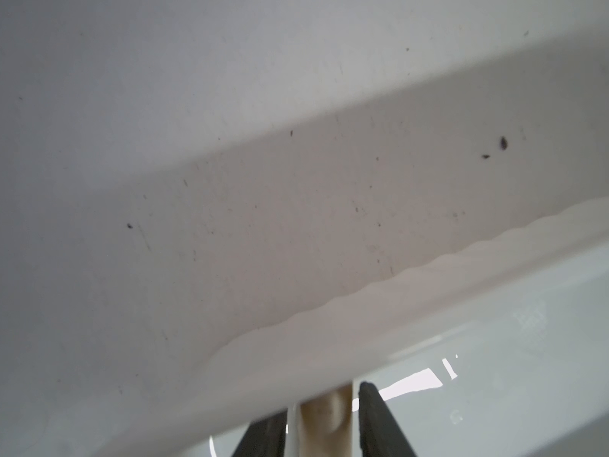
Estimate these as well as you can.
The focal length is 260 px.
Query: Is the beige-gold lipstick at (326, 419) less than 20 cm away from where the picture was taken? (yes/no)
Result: Yes
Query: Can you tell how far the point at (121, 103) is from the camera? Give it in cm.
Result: Looks like 10.4 cm.
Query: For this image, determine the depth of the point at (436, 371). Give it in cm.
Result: Estimated at 11.6 cm.
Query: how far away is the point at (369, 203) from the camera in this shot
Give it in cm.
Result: The depth is 11.2 cm.
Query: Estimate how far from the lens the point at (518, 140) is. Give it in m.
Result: Roughly 0.117 m from the viewpoint.
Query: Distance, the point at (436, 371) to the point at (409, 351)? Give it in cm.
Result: ~1.6 cm
